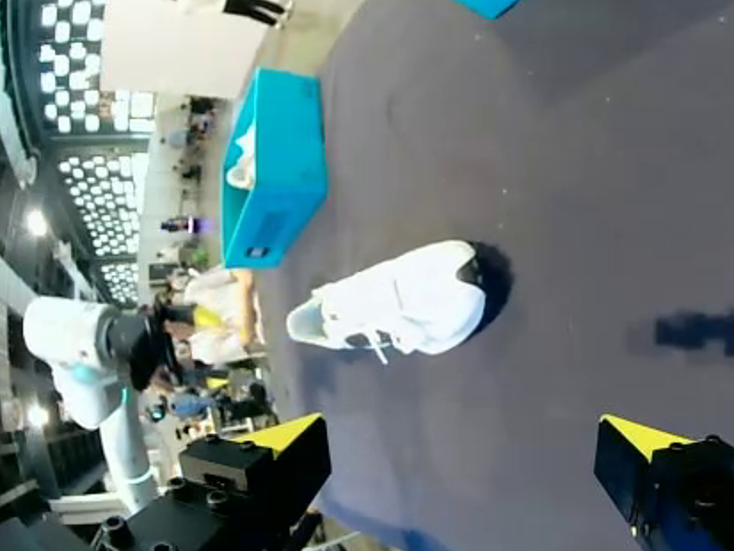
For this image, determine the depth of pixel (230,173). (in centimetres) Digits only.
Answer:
90.0
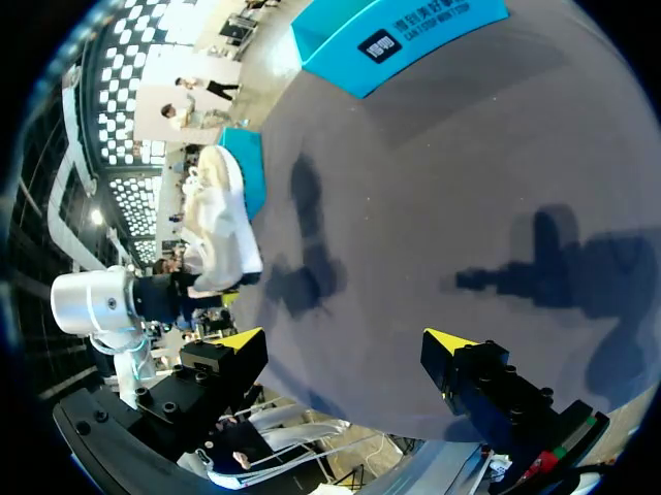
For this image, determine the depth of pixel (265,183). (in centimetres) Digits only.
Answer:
62.1
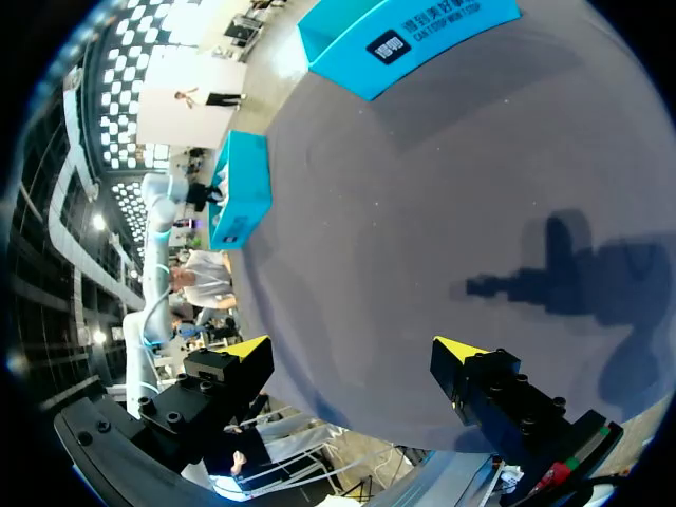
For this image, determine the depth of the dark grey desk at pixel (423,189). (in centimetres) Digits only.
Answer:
28.9
